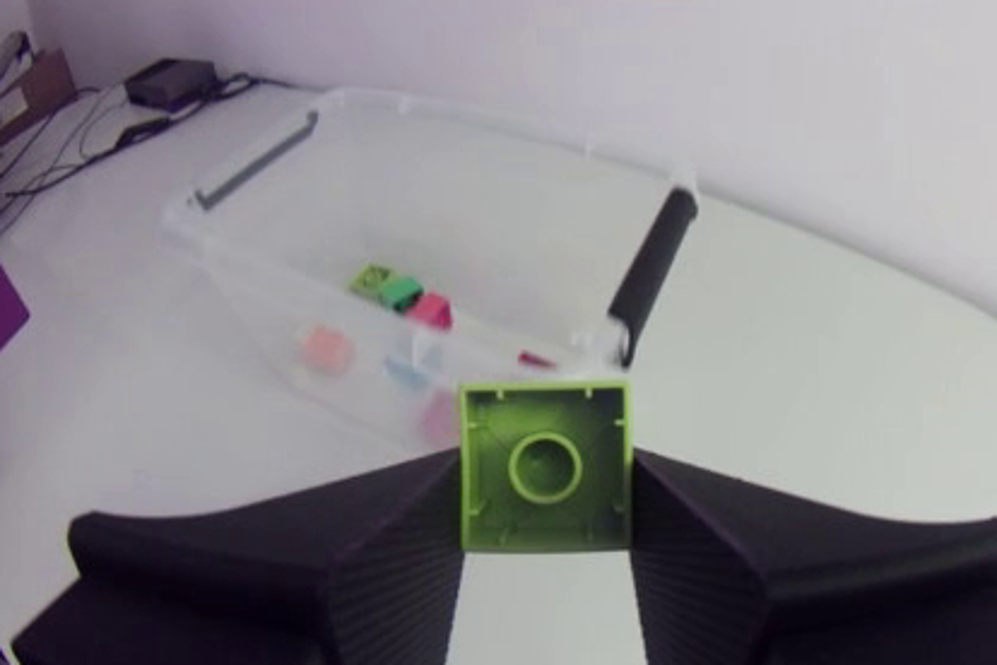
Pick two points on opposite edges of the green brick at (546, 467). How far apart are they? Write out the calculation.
Actual span ≈ 3.1 cm
Edges: (546, 384), (546, 550)
Span in the image = 550 - 384 = 166 px
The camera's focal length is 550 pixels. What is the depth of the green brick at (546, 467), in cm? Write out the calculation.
Distance = focal length · actual span / span in the image = 550 · 3.1 / 166 = 10.3 cm
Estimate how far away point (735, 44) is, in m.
0.471
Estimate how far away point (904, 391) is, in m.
0.412
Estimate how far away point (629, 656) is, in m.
0.275
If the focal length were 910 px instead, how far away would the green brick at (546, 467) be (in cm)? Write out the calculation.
Distance = focal length · actual span / span in the image = 910 · 3.1 / 166 = 17.0 cm
